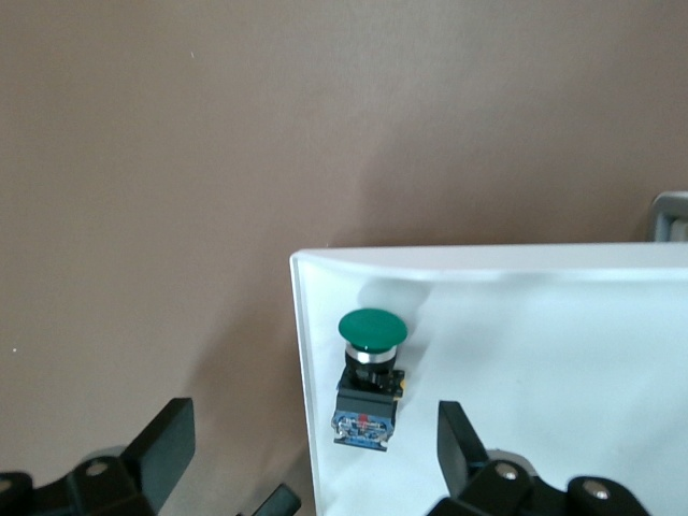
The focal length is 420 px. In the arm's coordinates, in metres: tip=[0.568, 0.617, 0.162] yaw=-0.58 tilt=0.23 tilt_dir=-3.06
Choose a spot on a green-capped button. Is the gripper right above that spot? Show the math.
Green-capped button: pixel (373, 330)
Where the gripper would land: (351, 330)
Error right in the picture ~ 0.012 m
Error up in the picture ~ -0.002 m
Picture right, in the arm's axes = (cos(yaw), sin(yaw)) = (cos(-0.58), sin(-0.58)) = (0.836, -0.548)
Picture up, in the arm's axes = (-sin(yaw), cos(yaw)) = (0.548, 0.836)
Move = error right * picture right + error up * picture up = 0.012 * (0.836, -0.548) + (-0.002) * (0.548, 0.836) = (0.009, -0.008) m
Goal = tip + move = (0.568, 0.617) + (0.009, -0.008) = (0.577, 0.609) m
Length of the move = sqrt(0.009**2 + (-0.008)**2) = 0.012 m
Lined up (within 0.02 m)? 0.012 < 0.02, so yes
